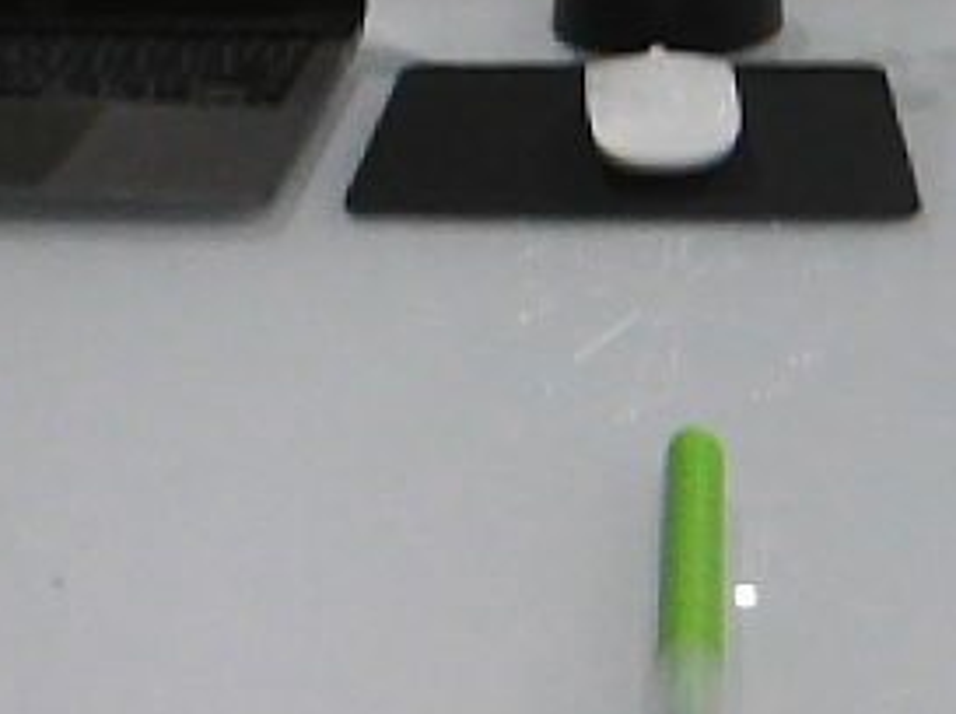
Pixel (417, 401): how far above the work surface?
0.000 m
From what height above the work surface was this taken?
0.250 m
